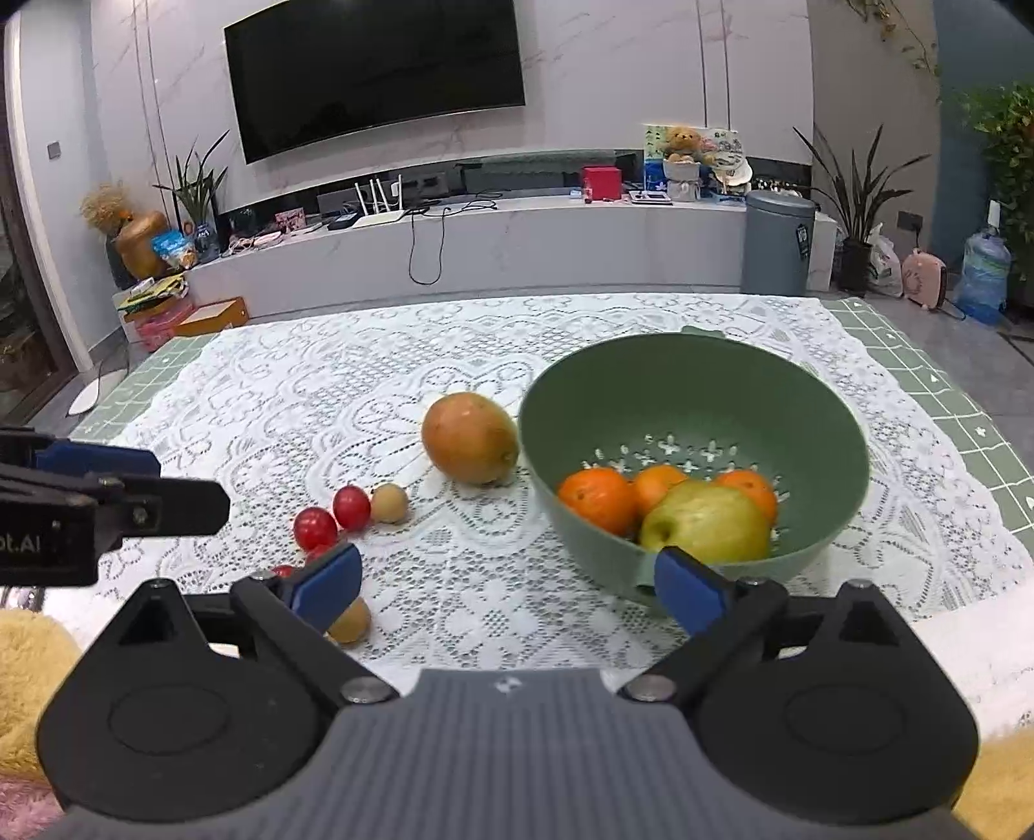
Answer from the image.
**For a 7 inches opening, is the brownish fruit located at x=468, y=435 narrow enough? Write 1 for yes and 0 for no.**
1

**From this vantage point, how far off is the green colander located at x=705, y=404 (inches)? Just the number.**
13.0

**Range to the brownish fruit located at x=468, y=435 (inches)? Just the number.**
12.2

